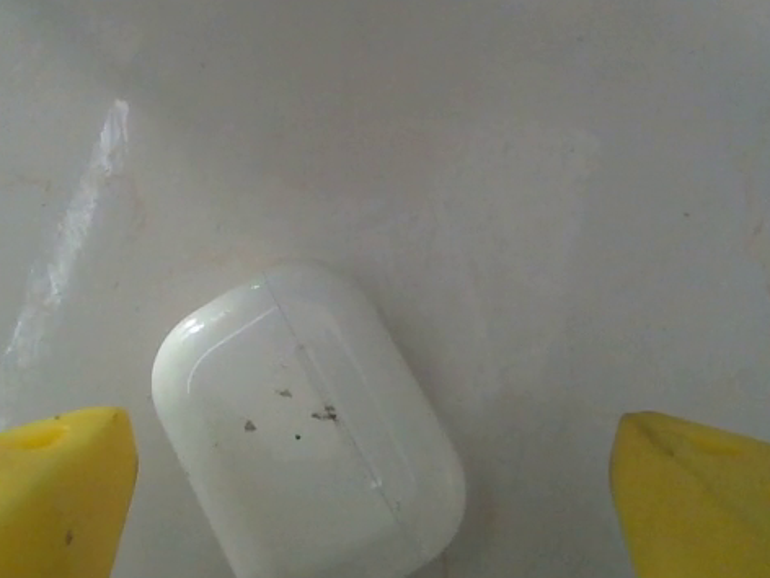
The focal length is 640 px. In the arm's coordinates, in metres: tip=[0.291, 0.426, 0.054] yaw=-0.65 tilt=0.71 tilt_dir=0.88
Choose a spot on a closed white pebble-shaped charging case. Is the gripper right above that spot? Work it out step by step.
Closed white pebble-shaped charging case: at (309, 431)
Going straight down, the gripper lands at: (366, 421)
Error right in the picture ~ -0.011 m
Error up in the picture ~ -0.002 m
Picture right, in the arm's axes = (cos(yaw), sin(yaw)) = (cos(-0.65), sin(-0.65)) = (0.796, -0.605)
Picture up, in the arm's axes = (-sin(yaw), cos(yaw)) = (0.605, 0.796)
Move = error right * picture right + error up * picture up = -0.011 * (0.796, -0.605) + (-0.002) * (0.605, 0.796) = (-0.010, 0.005) m
New position = tip + move = (0.291, 0.426) + (-0.010, 0.005) = (0.281, 0.431) m
Length of the move = sqrt((-0.010)**2 + 0.005**2) = 0.011 m
Lined up (within 0.02 m)? 0.011 < 0.02, so yes
